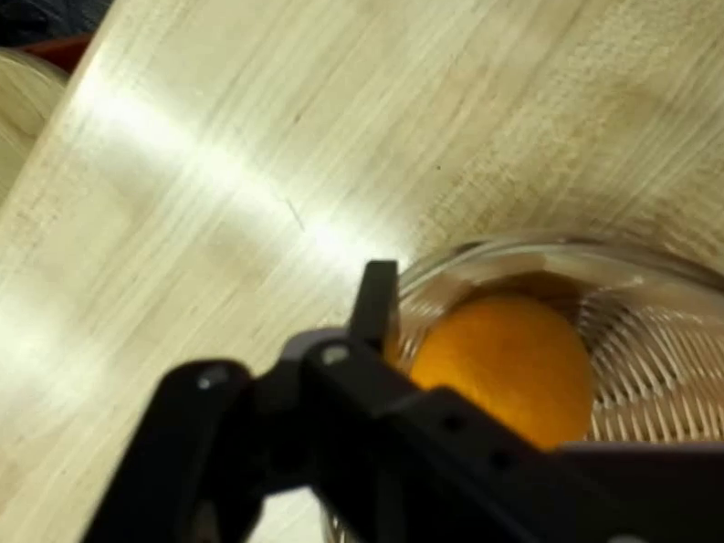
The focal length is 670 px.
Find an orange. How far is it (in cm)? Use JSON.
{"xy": [501, 349], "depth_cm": 18.8}
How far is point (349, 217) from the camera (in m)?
0.242
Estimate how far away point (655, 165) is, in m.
0.213
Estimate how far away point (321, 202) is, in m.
0.242
